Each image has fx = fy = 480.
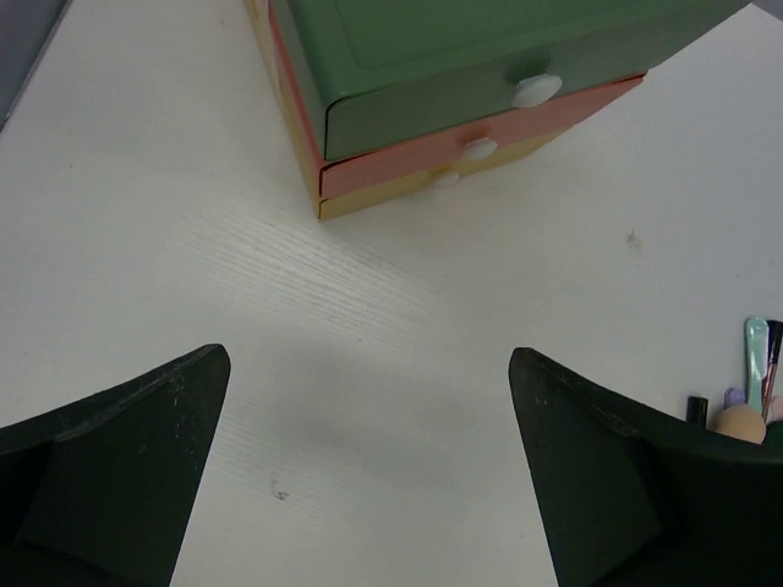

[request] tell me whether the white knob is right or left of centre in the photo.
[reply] right
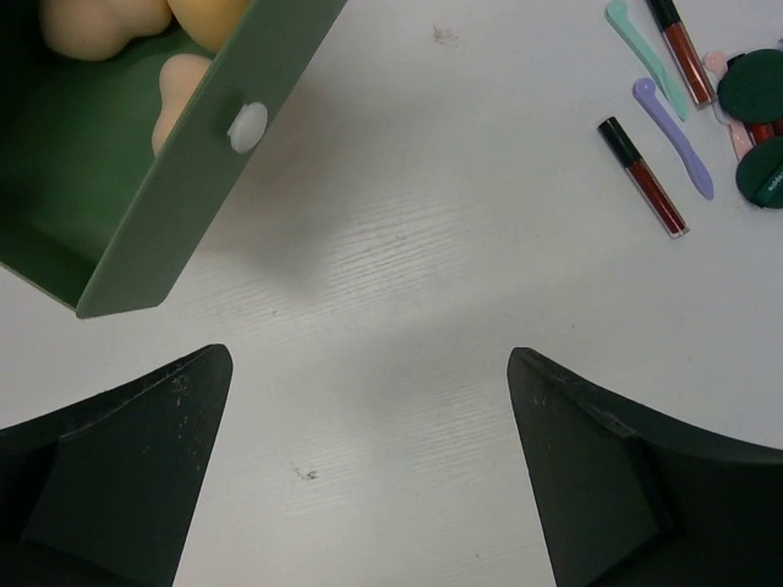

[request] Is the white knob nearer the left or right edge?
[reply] left
